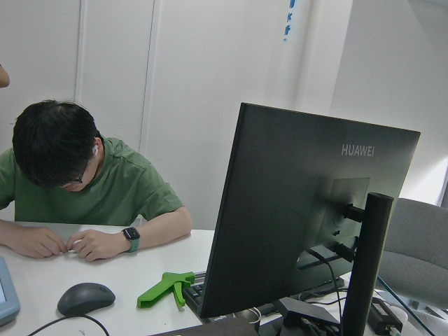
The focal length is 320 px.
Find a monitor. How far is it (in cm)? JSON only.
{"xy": [301, 166], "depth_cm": 48.4}
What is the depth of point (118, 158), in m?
1.041
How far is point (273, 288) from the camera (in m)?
0.541
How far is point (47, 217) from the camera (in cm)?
99.8
